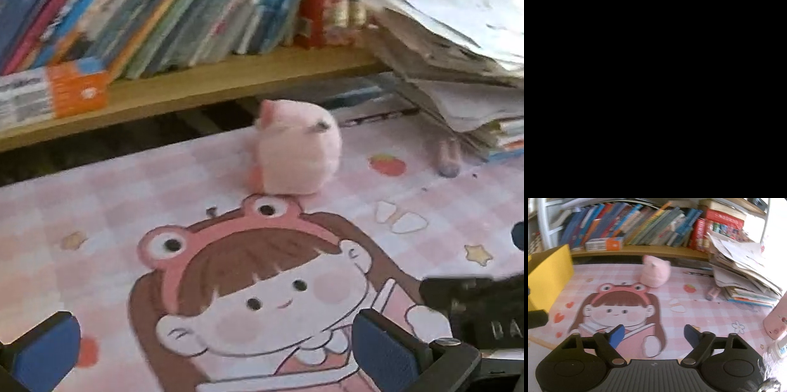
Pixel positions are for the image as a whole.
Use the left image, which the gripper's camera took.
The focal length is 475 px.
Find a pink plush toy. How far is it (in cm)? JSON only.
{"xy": [298, 145], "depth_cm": 37.7}
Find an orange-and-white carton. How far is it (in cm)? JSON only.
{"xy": [35, 95], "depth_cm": 42.8}
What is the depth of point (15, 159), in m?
0.487
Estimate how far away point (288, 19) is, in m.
0.569
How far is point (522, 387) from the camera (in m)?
0.068
